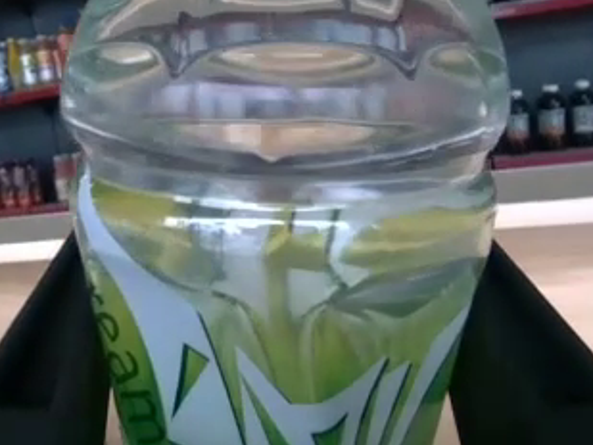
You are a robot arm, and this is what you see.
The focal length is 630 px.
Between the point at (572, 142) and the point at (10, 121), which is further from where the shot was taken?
point at (10, 121)
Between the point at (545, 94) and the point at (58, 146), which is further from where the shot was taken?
point at (58, 146)
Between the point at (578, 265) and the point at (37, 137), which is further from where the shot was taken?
point at (37, 137)
